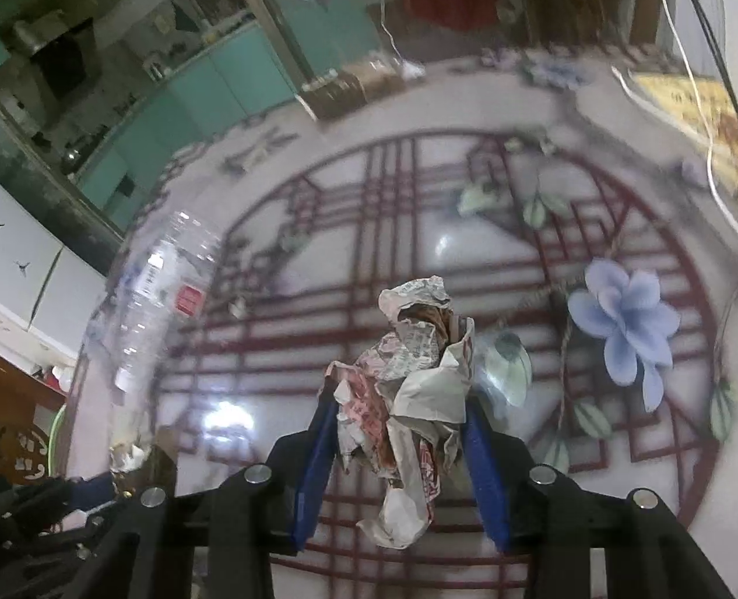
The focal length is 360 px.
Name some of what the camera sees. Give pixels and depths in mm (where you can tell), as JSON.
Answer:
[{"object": "crumpled paper wad", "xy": [415, 387], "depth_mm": 99}, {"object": "clear plastic bottle", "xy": [159, 300]}]

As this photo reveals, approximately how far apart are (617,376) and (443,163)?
0.717ft

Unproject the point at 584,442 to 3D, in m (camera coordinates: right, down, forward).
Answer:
(0.108, 0.072, 0.147)

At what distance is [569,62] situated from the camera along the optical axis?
32.9 cm

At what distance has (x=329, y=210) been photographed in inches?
12.09

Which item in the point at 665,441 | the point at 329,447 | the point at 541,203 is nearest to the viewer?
the point at 329,447

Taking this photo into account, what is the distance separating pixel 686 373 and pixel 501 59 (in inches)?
17.11

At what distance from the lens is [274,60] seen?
198.9cm

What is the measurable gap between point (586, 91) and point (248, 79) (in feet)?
8.255

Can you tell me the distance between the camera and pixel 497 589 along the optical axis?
12.3cm

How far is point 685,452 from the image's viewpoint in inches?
4.64

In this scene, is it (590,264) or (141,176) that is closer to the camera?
(590,264)

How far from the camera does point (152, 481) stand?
0.150 meters

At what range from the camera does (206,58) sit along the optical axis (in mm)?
1906

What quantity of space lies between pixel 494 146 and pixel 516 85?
0.131m

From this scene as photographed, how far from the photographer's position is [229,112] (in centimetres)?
234.0

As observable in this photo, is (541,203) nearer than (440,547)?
No

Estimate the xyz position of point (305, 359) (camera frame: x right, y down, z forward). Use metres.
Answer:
(-0.043, 0.040, 0.234)
